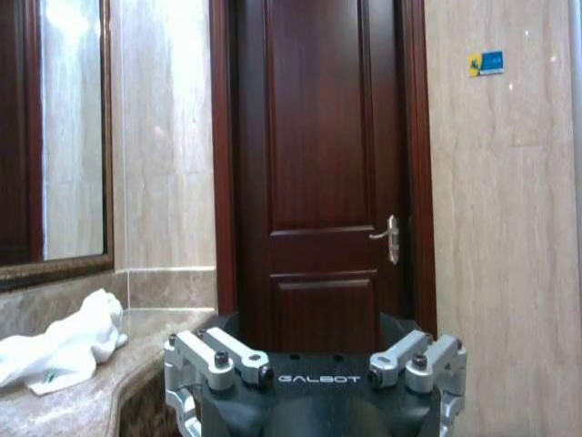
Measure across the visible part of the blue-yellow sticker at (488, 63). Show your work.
Real size ≈ 12.4 cm
Edge pixels: (469, 66), (503, 61)
Size in pixels = √((503 − 469)² + (66 − 61)²) = 34 px
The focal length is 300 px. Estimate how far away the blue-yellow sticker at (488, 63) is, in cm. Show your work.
Depth = focal length × real size / size in pixels = 300 × 12.4 / 34 = 109.4 cm
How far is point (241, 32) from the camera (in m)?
1.28
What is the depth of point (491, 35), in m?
1.10
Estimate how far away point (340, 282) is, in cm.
122.3
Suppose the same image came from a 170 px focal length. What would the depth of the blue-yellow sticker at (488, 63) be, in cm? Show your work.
Depth = focal length × real size / size in pixels = 170 × 12.4 / 34 = 62.0 cm
